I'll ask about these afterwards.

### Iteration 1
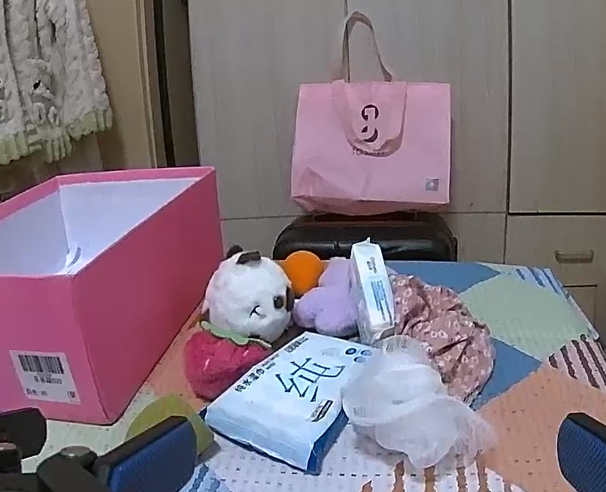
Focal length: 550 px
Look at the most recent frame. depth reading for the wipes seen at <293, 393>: 346 mm

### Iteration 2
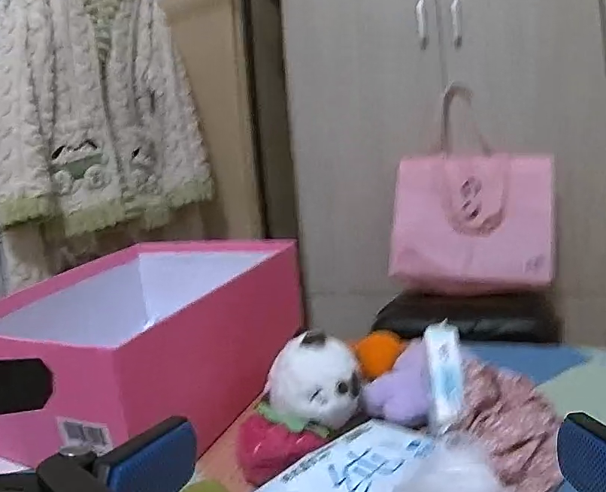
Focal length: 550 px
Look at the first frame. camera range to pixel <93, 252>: 629 mm

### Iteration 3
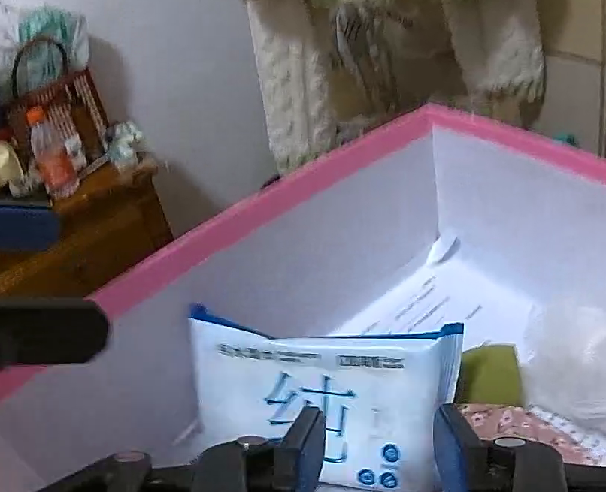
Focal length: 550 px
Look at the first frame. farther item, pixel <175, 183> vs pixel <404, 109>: pixel <404, 109>

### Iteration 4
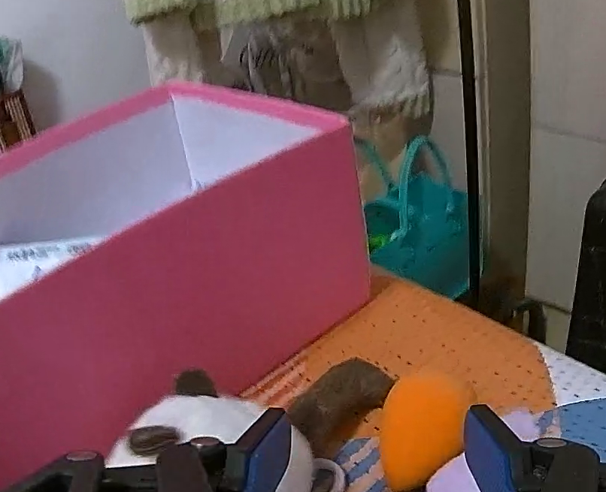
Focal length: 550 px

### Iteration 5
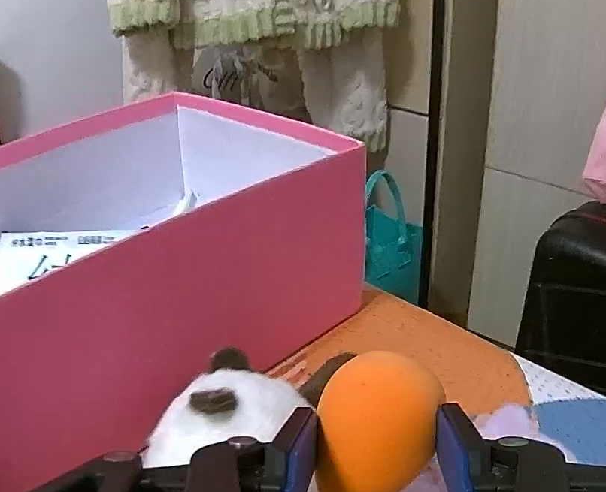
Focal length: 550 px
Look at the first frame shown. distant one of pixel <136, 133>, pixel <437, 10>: pixel <136, 133>
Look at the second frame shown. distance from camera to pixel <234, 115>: 1421 mm
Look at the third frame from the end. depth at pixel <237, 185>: 1599 mm
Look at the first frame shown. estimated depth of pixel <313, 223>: 1164 mm
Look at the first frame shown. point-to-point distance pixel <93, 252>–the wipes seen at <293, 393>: 381 mm
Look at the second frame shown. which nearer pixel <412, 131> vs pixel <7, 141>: pixel <7, 141>
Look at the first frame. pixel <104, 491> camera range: 76 mm
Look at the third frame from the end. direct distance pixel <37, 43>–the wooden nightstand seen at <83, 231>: 432 mm
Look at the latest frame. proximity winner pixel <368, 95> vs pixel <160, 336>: pixel <160, 336>
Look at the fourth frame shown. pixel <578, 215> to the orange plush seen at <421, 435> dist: 863 mm
